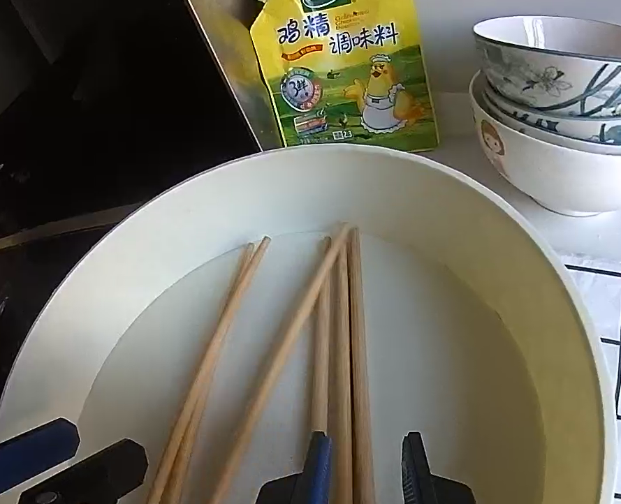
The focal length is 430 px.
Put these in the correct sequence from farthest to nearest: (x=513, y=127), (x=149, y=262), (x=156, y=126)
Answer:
(x=156, y=126) → (x=149, y=262) → (x=513, y=127)

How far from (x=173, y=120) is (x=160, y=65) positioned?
0.049 metres

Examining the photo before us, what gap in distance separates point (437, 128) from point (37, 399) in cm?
33.8

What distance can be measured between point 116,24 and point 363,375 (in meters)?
0.288

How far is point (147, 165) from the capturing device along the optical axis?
0.363 metres

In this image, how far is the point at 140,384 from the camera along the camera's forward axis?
0.758 feet

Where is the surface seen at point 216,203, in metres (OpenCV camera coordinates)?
(-0.057, -0.031, 0.256)

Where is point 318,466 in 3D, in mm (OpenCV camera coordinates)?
(1, 52, 95)

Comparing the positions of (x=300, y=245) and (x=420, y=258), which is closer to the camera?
(x=420, y=258)

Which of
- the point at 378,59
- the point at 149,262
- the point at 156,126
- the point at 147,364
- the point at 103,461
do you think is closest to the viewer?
the point at 103,461

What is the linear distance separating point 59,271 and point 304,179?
1.078 feet

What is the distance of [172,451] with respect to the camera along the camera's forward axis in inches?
7.46

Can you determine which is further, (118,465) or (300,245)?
(300,245)

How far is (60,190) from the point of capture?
424mm

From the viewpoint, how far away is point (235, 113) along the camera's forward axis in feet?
0.988

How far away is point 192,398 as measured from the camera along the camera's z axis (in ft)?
0.679

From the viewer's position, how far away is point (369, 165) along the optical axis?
21.3 centimetres

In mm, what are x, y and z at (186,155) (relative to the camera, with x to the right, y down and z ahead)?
(-103, -83, 343)

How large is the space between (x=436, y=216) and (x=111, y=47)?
26.3 cm

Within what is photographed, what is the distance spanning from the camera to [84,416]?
23.2 cm

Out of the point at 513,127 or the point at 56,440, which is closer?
the point at 56,440

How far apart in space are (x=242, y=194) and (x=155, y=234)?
0.197 feet

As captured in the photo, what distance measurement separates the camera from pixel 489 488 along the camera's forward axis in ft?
0.450
